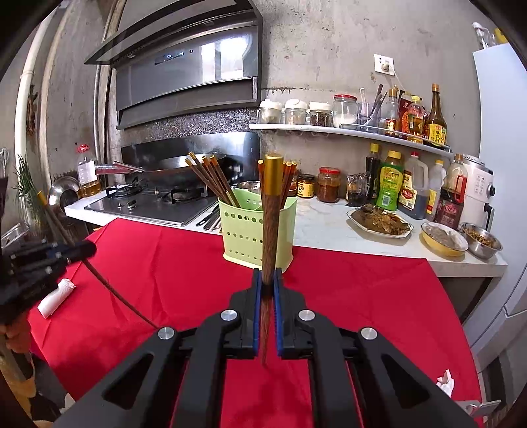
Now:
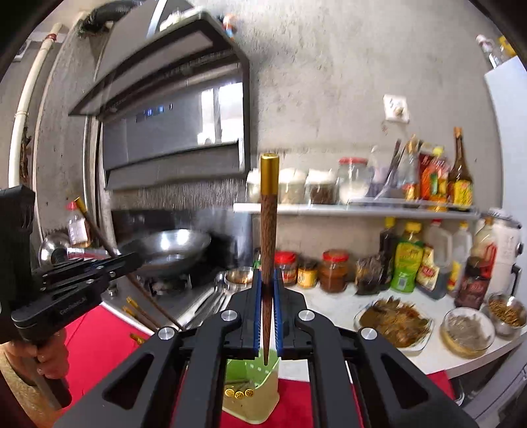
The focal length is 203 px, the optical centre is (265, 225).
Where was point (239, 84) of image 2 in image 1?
[255, 34]
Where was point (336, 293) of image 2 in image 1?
[330, 203]
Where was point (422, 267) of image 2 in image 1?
[403, 190]
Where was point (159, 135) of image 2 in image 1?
[178, 74]
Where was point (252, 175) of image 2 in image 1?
[264, 103]
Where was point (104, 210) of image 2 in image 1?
[113, 149]
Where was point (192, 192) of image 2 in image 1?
[207, 120]
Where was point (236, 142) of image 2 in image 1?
[250, 78]
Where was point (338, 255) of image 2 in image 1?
[331, 170]
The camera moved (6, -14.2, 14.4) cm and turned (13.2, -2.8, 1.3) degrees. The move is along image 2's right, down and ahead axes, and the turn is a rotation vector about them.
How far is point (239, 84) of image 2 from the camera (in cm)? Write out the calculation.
Same point in image 1: (255, 34)
Lens distortion: too large to triangulate
Depth by eye ≈ 56.4 cm
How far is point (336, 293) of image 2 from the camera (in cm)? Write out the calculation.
Same point in image 1: (330, 203)
Lens distortion: too large to triangulate
Depth by eye ≈ 61.5 cm
